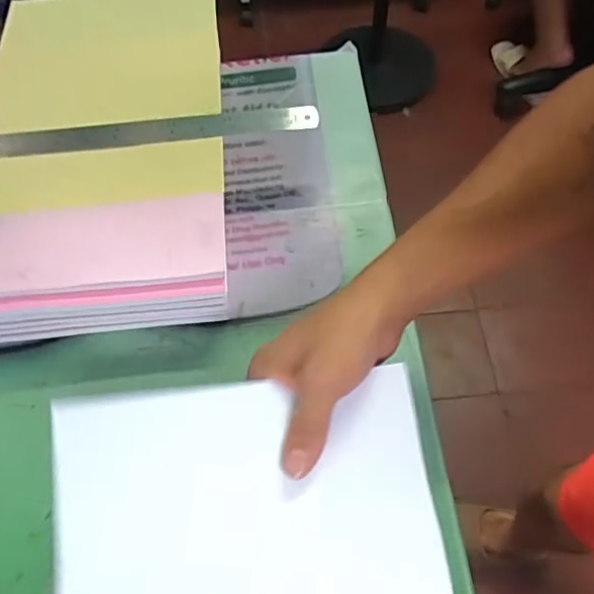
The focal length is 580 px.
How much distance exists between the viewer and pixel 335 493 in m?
0.34

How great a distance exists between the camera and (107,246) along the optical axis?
0.45 meters

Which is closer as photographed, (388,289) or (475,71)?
(388,289)

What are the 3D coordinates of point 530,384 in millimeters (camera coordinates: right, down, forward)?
(493, 186, 1199)

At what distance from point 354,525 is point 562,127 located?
10.42 inches

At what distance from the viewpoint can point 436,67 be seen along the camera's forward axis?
1727mm

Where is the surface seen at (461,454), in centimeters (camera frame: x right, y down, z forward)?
(34.1, 32.7, 118.0)

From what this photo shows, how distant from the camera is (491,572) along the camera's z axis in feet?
3.44

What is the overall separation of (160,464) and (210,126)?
0.30 metres

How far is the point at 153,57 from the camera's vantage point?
586 millimetres

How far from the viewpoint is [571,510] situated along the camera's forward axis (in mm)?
601

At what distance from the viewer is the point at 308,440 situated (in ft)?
1.09

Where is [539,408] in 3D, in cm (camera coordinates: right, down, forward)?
(50.8, 23.5, 118.8)

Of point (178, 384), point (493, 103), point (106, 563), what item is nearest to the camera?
point (106, 563)

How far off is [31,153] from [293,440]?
1.155 ft

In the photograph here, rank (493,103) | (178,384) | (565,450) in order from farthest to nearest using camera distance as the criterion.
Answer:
(493,103) → (565,450) → (178,384)

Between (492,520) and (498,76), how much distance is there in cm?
115.2

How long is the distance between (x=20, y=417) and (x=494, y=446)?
984mm

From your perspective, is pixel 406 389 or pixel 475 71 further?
pixel 475 71

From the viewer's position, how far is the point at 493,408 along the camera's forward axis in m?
1.19

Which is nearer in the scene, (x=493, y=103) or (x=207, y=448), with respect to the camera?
(x=207, y=448)

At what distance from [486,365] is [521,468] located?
0.724 feet

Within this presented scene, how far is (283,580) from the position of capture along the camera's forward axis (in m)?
0.32
